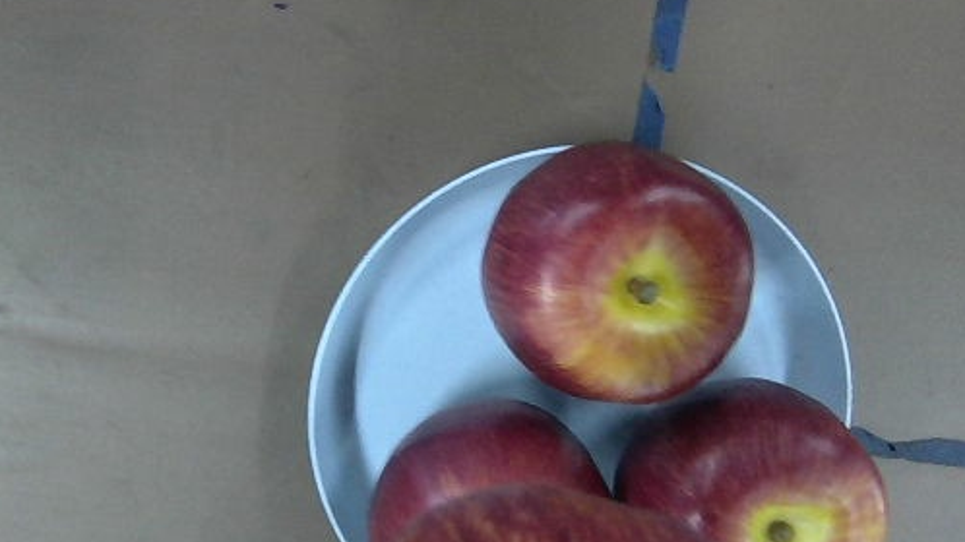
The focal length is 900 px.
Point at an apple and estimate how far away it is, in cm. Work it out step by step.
Location: (617, 258)
Edges: (485, 246), (749, 299)
Size in the image = √((749 - 485)² + (299 - 246)²) = 269 px
True size ≈ 7.4 cm
Depth = focal length × true size / size in the image = 900 × 7.4 / 269 = 24.8 cm
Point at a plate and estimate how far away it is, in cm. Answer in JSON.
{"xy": [411, 345], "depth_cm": 30.7}
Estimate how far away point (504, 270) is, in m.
0.248
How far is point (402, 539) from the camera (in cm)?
13.4
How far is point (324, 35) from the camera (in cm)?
29.3
